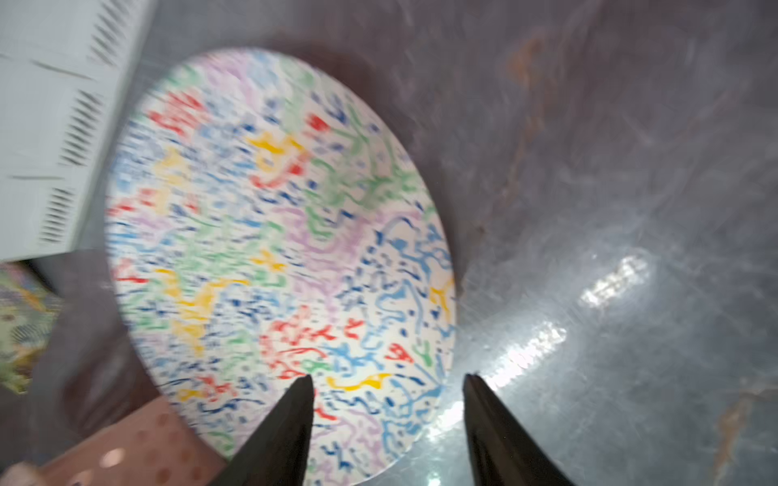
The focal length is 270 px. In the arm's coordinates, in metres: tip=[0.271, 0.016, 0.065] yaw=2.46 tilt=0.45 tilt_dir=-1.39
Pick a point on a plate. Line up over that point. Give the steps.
Plate: pixel (279, 257)
Going straight down, the gripper lands at: (420, 324)
Offset right in the picture ≈ -0.090 m
Offset up in the picture ≈ 0.026 m
Picture right, in the arm's axes = (cos(yaw), sin(yaw)) = (cos(2.46), sin(2.46)) = (-0.777, 0.630)
Picture up, in the arm's axes = (-sin(yaw), cos(yaw)) = (-0.630, -0.777)
Move = offset right × picture right + offset up × picture up = -0.090 × (-0.777, 0.630) + 0.026 × (-0.630, -0.777) = (0.054, -0.077) m
Target = tip + move = (0.271, 0.016) + (0.054, -0.077) = (0.325, -0.061) m
Distance to move = √(0.054² + (-0.077)²) = 0.094 m
Lined up to begin with (within 0.02 m)? 0.094 ≥ 0.02, so no
